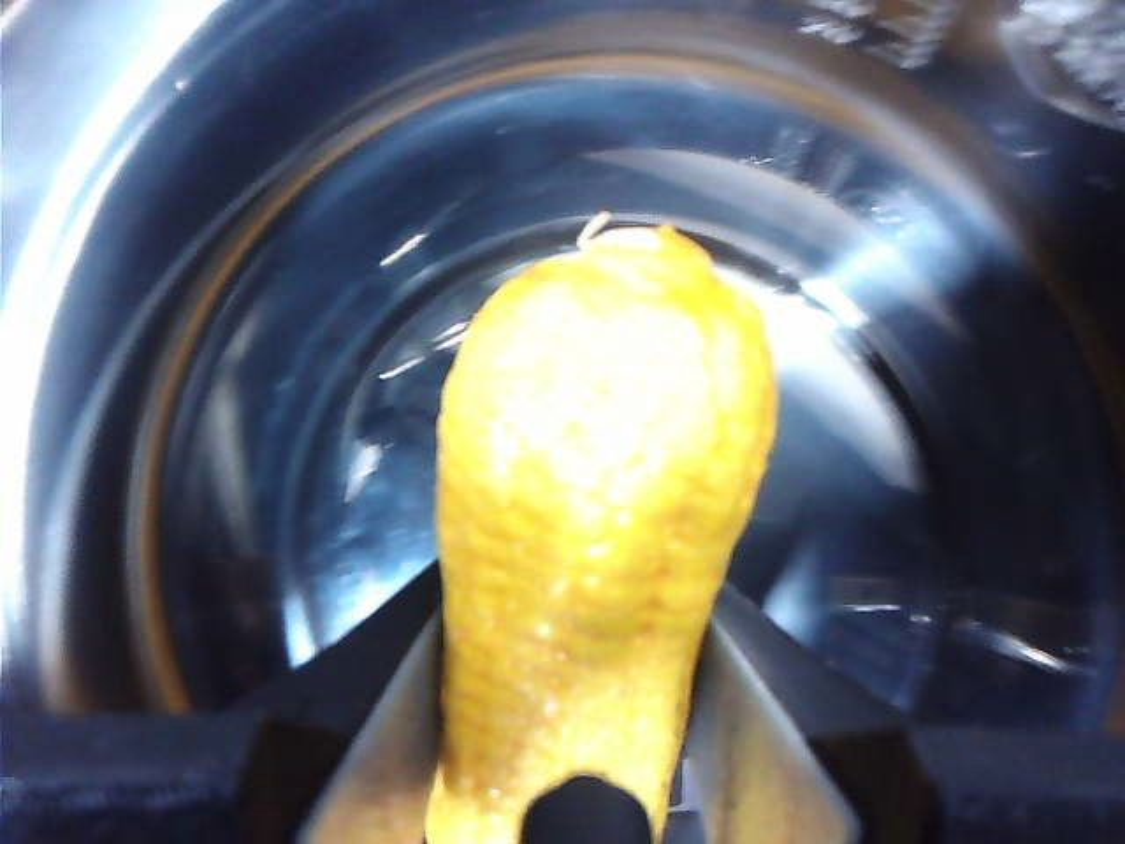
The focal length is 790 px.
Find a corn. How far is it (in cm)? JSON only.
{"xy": [598, 530], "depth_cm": 8.4}
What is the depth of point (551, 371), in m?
0.082
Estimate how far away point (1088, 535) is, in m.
0.149
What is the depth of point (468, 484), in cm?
8.6
